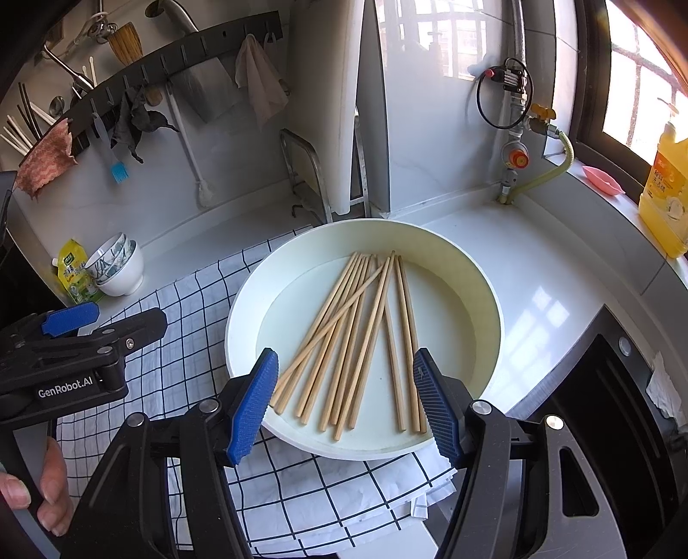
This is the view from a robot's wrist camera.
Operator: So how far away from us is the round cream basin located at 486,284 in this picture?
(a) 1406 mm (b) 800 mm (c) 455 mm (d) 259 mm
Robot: (d) 259 mm
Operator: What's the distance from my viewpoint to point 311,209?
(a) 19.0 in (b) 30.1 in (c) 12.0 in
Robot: (a) 19.0 in
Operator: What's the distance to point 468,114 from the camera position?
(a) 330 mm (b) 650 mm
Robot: (a) 330 mm
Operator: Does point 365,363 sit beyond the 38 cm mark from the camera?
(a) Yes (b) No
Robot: (b) No
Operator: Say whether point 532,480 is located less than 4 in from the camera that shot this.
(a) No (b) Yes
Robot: (b) Yes
